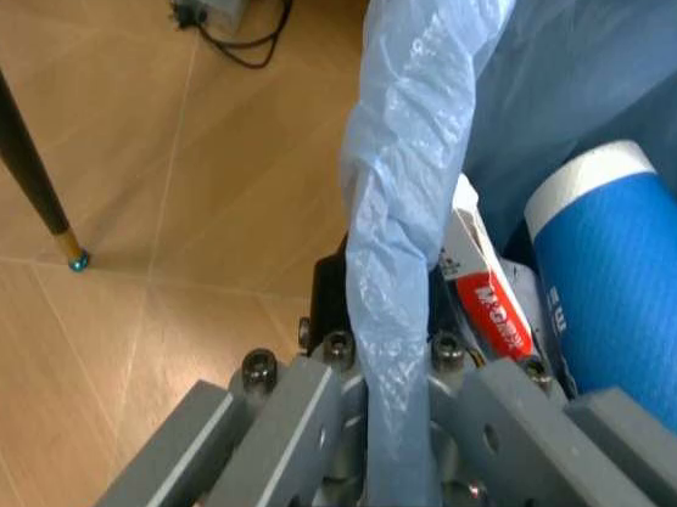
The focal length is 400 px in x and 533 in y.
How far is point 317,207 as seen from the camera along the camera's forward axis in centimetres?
79.8

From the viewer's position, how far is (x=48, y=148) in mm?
757

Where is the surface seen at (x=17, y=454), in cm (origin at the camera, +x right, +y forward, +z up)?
(-49.8, 61.8, -23.4)

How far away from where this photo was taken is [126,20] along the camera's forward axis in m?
0.855

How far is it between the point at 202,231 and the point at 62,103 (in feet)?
1.155

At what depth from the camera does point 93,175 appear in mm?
755

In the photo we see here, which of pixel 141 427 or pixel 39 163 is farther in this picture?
pixel 141 427

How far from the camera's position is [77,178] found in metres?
0.750

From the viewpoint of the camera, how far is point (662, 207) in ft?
0.494

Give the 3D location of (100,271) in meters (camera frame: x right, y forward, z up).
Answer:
(-0.426, 0.710, -0.025)

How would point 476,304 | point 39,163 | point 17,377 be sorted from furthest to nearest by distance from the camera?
point 17,377
point 39,163
point 476,304

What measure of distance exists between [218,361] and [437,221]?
66.0cm

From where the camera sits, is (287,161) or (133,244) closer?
(133,244)

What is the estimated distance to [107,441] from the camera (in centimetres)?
64.1

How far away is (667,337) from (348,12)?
931 millimetres

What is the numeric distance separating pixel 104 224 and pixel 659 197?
806 millimetres

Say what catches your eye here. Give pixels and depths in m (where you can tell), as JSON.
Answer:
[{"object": "light-blue bag", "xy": [408, 209]}, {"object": "red-and-white wrapper", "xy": [487, 300], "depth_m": 0.130}]

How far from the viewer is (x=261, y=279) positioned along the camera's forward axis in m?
0.746
